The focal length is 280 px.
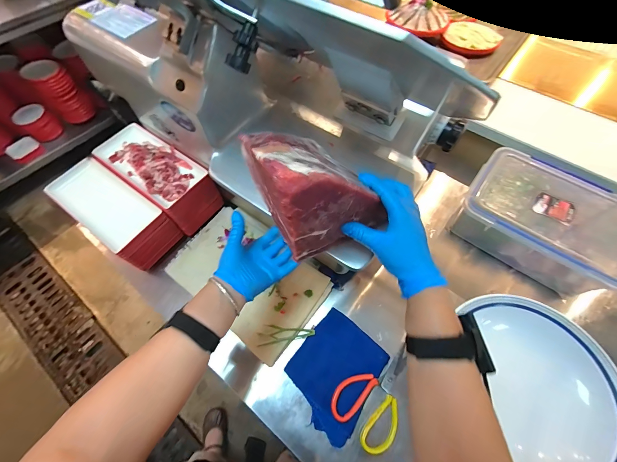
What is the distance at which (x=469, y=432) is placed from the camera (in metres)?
0.262

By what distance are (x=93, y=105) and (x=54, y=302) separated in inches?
44.10

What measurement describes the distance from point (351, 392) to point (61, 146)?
2115 mm

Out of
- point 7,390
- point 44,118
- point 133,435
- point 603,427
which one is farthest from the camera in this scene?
point 44,118

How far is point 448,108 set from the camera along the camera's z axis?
0.504m

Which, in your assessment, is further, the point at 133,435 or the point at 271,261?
the point at 271,261

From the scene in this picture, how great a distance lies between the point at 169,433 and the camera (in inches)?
44.89

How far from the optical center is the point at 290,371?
1.752 feet

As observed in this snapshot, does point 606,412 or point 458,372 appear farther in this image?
point 606,412

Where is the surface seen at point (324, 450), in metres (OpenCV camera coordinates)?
(0.029, 0.388, 0.486)

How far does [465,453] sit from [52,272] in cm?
191.7

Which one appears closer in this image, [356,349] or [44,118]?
[356,349]

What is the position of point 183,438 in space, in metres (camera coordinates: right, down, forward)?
(-0.511, 0.853, 1.131)

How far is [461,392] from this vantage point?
27.8 cm

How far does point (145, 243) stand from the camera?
1.913ft

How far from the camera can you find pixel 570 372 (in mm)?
454

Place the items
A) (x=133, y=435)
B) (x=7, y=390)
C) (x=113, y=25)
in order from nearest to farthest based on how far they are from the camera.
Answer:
(x=133, y=435), (x=113, y=25), (x=7, y=390)

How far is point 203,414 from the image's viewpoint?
3.771ft

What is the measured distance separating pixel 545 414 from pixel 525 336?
12.1cm

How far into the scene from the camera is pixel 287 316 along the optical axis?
22.92 inches

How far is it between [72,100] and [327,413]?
6.700ft

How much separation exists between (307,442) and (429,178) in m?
0.670

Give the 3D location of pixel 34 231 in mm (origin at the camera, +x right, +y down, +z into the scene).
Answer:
(-1588, 5, 1594)
